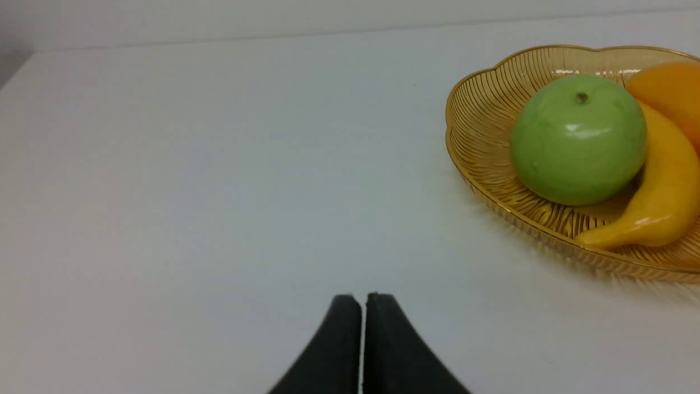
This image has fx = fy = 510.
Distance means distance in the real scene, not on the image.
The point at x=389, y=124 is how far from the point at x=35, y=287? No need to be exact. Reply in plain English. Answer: Taking depth into account, the point at x=35, y=287 and the point at x=389, y=124 are 11 in apart.
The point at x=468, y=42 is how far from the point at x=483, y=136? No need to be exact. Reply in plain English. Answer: Taking depth into account, the point at x=483, y=136 and the point at x=468, y=42 are 8 in apart.
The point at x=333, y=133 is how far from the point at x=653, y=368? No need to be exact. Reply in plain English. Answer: Taking depth into account, the point at x=653, y=368 and the point at x=333, y=133 are 11 in apart.
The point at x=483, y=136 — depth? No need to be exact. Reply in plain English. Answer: The distance between the camera and the point at x=483, y=136 comes out to 15 in.
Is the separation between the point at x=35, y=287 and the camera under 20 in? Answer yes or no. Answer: yes
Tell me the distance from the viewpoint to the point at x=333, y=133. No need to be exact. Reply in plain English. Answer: In camera coordinates, the point at x=333, y=133 has a depth of 17 in.
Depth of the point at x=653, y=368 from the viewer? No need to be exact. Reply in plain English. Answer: The distance between the lens and the point at x=653, y=368 is 10 in.
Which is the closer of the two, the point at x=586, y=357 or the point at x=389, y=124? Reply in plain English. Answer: Of the point at x=586, y=357 and the point at x=389, y=124, the camera is closer to the point at x=586, y=357.
